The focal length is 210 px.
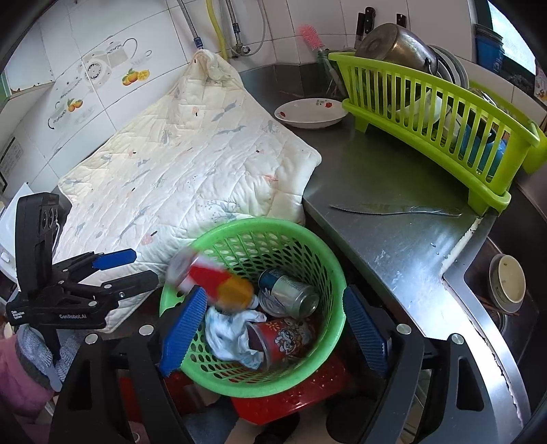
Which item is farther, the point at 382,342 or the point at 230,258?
the point at 230,258

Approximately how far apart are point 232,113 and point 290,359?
1.989 feet

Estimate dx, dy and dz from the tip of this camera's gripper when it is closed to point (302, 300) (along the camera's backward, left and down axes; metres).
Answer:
(-0.191, -0.045, 0.071)

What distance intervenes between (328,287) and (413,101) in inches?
12.82

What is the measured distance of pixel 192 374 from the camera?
8.15 inches

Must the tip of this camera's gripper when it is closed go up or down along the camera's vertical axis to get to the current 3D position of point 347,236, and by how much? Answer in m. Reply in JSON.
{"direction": "up", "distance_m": 0.031}

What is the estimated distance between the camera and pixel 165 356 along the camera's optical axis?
6.7 centimetres

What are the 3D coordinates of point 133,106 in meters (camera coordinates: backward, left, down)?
(-0.506, 0.481, -0.435)

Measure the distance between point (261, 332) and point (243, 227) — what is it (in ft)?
0.567

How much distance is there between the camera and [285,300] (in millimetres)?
340

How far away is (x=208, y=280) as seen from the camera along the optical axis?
0.285 m

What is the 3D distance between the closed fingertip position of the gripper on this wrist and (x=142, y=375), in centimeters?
9.3

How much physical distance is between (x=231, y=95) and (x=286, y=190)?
17.19 inches

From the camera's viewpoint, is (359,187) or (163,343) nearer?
(163,343)

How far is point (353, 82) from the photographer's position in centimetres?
31.4

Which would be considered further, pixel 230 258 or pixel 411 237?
pixel 230 258

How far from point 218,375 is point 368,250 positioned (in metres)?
0.257

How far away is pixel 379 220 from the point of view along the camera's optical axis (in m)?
0.260

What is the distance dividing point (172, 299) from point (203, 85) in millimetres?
587

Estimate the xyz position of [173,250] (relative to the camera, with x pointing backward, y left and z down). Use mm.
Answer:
(-331, 170, 31)

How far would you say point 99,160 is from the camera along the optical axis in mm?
523

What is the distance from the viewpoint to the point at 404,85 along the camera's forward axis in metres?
0.222

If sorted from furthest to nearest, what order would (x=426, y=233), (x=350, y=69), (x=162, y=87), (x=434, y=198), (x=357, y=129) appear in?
1. (x=162, y=87)
2. (x=357, y=129)
3. (x=350, y=69)
4. (x=434, y=198)
5. (x=426, y=233)

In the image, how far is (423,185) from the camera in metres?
0.280

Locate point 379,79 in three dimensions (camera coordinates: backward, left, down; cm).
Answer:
(-26.0, -18.7, -26.8)

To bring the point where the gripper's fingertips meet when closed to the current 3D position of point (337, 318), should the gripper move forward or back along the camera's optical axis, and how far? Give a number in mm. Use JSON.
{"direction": "forward", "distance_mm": 97}

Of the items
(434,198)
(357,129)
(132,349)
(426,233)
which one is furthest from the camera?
(357,129)
